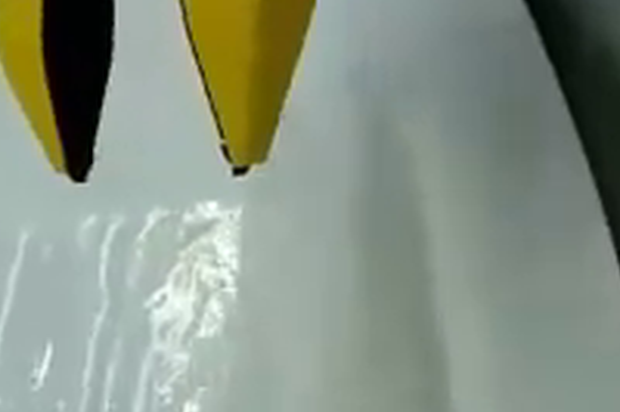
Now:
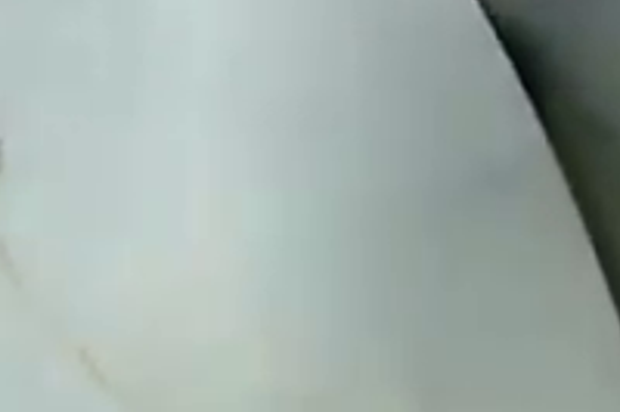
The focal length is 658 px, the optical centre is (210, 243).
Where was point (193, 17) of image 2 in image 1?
out of view
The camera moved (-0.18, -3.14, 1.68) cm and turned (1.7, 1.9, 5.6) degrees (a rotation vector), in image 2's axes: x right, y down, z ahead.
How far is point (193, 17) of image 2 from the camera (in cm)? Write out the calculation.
Same point in image 1: out of view, so can't triangulate
Estimated depth: about 32.9 cm
